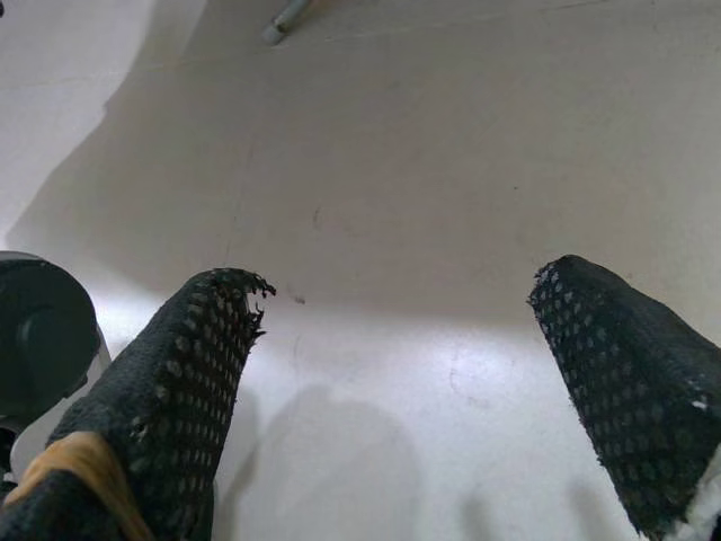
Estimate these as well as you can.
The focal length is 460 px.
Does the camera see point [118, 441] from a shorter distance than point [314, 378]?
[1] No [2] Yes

[2]

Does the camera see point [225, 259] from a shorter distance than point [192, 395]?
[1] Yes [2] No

[2]

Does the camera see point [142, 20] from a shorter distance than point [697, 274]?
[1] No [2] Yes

[1]

